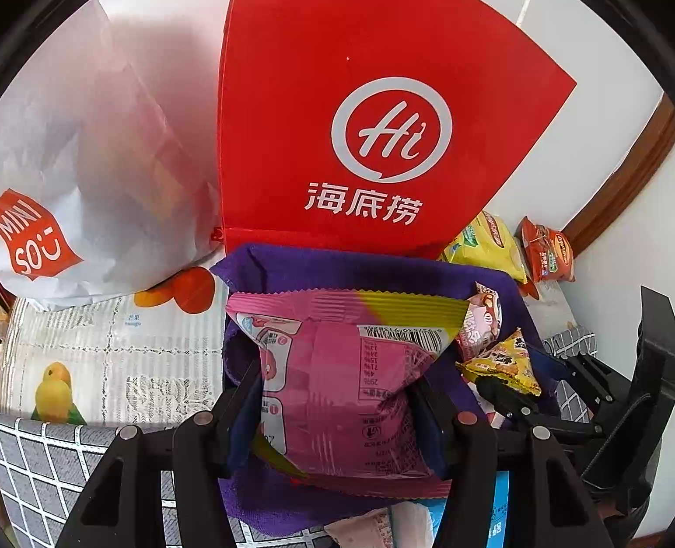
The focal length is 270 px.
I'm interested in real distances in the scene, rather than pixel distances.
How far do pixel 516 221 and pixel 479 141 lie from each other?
355 millimetres

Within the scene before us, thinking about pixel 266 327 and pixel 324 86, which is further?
pixel 324 86

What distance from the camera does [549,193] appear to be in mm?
370

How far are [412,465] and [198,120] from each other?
277 mm

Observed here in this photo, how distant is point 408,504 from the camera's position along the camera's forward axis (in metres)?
0.131

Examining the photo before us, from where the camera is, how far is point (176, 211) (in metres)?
0.181

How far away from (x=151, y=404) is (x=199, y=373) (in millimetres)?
49

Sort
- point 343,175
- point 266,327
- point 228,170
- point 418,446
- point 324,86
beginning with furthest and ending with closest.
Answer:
1. point 343,175
2. point 228,170
3. point 324,86
4. point 266,327
5. point 418,446

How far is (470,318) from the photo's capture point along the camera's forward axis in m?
0.229

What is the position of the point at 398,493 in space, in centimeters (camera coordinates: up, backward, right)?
(-8.5, -7.8, 2.5)

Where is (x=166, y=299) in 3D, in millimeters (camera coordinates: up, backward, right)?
(-20, -206, -153)

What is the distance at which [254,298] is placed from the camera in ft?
0.380

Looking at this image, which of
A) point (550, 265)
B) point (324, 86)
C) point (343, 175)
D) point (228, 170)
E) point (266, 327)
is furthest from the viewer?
point (550, 265)

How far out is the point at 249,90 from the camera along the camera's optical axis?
4.73 inches

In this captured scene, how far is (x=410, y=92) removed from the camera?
0.133 m

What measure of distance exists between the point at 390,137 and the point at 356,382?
0.152 m

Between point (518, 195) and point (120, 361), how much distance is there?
1.870 feet

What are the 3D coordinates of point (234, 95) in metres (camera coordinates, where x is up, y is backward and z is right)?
(0.103, -0.121, -0.058)

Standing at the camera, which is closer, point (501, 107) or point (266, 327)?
point (266, 327)

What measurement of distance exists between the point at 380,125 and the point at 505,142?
0.101 m

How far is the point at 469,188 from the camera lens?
7.87 inches

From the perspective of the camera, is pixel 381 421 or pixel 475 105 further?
pixel 475 105

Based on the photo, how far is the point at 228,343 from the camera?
159mm
